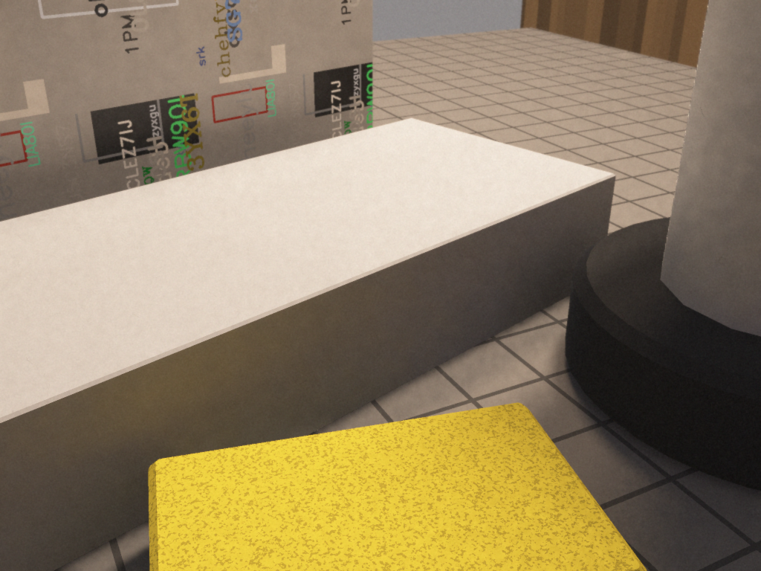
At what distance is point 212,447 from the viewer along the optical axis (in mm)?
222

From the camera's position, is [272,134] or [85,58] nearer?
[85,58]

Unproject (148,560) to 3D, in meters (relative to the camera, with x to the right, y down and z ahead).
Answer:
(-0.059, 0.069, 0.203)

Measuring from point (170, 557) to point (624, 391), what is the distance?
14.1 cm

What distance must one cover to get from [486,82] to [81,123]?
434mm

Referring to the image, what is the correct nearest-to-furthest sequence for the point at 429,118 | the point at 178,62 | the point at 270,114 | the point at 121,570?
the point at 121,570 < the point at 178,62 < the point at 270,114 < the point at 429,118

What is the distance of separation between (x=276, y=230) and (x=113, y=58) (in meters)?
0.115

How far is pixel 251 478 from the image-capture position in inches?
7.58

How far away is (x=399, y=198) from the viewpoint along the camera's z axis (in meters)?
0.299

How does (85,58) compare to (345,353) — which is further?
(85,58)

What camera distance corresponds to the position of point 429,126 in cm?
38.7

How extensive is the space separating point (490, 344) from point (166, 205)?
0.423 ft

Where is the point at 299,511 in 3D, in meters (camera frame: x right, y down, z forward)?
(-0.018, 0.051, 0.183)

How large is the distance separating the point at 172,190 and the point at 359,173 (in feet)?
0.241

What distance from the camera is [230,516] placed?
0.594ft

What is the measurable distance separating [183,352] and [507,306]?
0.139 m

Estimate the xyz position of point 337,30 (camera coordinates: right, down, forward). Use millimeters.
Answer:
(-21, -124, 393)

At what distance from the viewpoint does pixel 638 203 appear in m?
0.430

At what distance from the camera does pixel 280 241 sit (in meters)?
0.264

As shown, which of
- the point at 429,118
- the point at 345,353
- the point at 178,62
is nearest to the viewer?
the point at 345,353

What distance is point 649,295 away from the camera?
25.8 centimetres

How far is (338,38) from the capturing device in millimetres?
395
